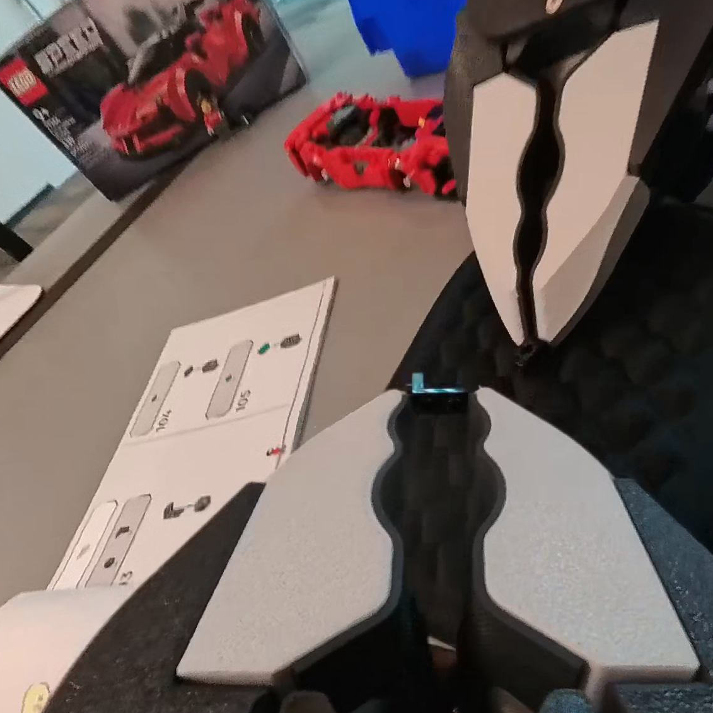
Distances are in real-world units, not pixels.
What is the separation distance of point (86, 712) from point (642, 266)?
0.19 metres

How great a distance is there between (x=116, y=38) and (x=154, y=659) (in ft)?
2.09

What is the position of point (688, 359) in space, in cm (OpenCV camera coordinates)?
(10.1, 0.1, 14.1)

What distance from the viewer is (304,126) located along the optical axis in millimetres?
409

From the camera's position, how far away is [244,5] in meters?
0.56

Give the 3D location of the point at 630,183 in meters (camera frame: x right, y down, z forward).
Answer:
(0.079, -0.049, 0.143)

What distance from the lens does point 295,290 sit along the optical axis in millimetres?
329

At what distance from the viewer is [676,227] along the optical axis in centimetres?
17.9

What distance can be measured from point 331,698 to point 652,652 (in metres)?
0.04

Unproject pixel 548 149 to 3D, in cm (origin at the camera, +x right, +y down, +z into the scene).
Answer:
(6.7, -6.9, 17.6)

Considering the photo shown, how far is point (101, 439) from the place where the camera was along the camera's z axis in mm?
327

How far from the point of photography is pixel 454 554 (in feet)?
0.46

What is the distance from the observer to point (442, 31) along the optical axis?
1.360 feet

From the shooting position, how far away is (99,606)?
204 millimetres

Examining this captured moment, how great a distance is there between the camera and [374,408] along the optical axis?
0.12 meters
